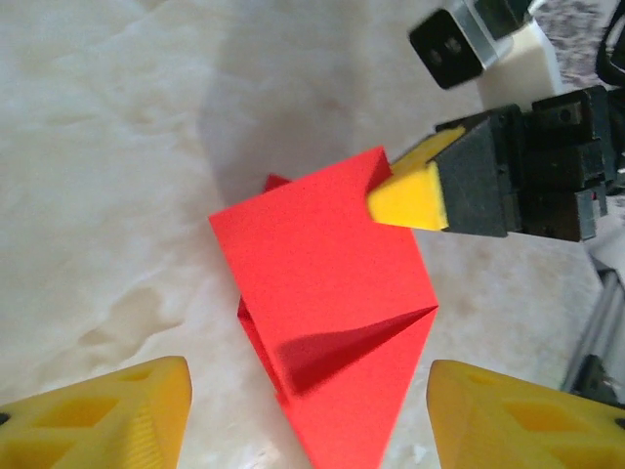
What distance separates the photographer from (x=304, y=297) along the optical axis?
0.639 feet

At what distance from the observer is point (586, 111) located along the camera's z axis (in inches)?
6.58

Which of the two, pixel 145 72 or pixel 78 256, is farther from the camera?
pixel 145 72

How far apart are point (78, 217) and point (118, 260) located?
27 millimetres

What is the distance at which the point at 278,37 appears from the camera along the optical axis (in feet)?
0.948

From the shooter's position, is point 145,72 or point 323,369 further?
point 145,72

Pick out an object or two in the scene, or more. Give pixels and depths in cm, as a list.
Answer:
- paper (322, 284): 19.6 cm

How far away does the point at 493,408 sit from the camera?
6.7cm

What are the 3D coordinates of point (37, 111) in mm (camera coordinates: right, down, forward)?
(-127, -60, 180)

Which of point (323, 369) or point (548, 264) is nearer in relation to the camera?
point (323, 369)

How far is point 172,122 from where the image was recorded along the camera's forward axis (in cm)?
22.0

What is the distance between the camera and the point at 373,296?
200 millimetres

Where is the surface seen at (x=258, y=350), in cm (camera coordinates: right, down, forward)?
(-2.7, 6.2, 21.4)

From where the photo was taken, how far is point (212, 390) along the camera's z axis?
0.197 meters

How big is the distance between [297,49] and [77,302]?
23.7 cm

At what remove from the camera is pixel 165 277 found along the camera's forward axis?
197mm

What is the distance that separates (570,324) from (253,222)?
1.515 feet

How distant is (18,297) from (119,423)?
0.132 metres
